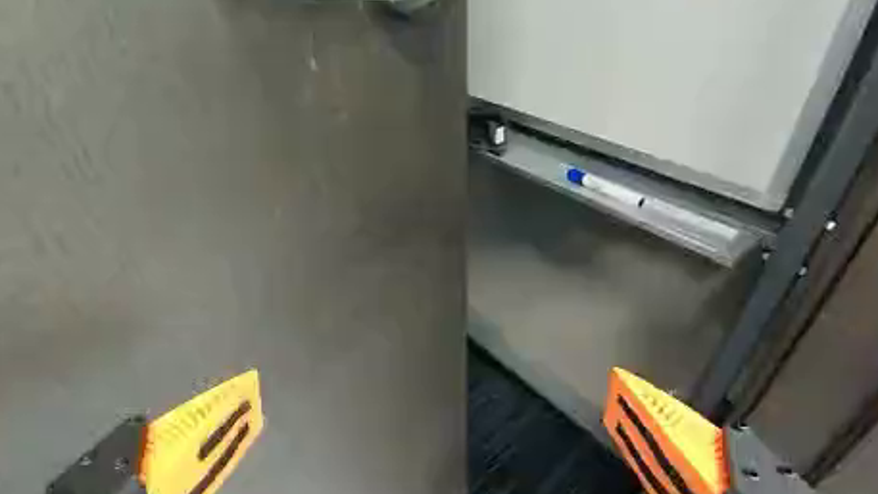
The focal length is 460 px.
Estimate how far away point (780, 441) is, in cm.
30.7
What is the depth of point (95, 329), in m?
0.16
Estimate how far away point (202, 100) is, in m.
0.17
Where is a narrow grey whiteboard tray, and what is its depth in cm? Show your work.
Location: (640, 200)
Opposite edges: (505, 148), (757, 249)
Size in pixels = √((757 - 505)² + (249 - 148)²) = 271 px
Actual size ≈ 39.2 cm
Distance from the camera = focal length × actual size / size in pixels = 460 × 39.2 / 271 = 66.5 cm
